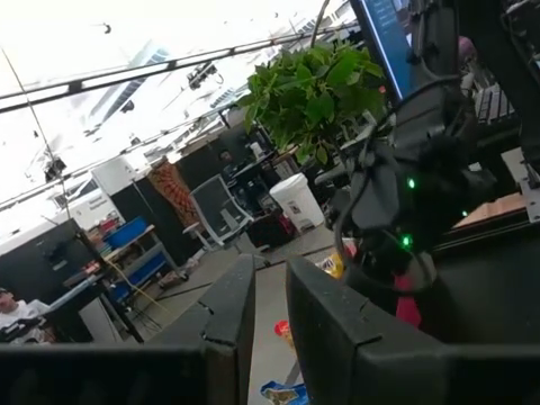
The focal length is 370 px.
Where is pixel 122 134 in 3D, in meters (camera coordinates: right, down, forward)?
(-2.014, -0.927, 4.794)

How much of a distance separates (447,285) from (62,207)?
476.5cm

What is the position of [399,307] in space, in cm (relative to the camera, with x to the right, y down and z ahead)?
(17.7, 14.5, 51.6)

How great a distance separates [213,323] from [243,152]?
435.1 cm

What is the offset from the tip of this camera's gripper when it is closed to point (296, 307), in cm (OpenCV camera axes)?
(0.6, 0.6, -1.9)

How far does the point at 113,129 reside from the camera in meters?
4.739

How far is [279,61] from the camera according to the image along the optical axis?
1.922 ft

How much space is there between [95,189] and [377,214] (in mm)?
4927

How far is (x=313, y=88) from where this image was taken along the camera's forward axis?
21.77 inches

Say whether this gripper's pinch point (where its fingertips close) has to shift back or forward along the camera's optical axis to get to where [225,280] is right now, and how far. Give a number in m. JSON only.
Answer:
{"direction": "back", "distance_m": 0.026}

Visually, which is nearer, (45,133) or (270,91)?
(270,91)

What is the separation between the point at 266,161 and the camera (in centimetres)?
439.3

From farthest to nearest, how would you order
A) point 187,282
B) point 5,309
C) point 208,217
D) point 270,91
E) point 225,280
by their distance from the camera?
1. point 187,282
2. point 208,217
3. point 5,309
4. point 270,91
5. point 225,280

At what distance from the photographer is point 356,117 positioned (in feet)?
1.919

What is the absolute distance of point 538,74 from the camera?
0.521m

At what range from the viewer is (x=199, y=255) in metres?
5.387

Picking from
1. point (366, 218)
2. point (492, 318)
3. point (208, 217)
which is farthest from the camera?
point (208, 217)

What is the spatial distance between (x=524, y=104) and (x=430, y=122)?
26.2cm

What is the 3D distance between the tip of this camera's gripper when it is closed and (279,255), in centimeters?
377.7

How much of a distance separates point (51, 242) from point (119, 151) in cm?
231.3

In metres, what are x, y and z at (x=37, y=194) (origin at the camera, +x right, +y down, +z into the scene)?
(-2.864, -0.106, 4.230)

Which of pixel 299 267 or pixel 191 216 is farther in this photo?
pixel 191 216

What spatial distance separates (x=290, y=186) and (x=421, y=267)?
3269mm

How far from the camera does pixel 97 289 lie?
9.551 feet

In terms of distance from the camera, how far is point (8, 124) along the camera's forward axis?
3712mm

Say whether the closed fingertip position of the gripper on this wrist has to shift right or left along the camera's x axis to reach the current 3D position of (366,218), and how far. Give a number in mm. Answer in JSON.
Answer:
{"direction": "right", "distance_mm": 91}

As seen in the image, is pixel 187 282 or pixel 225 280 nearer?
pixel 225 280
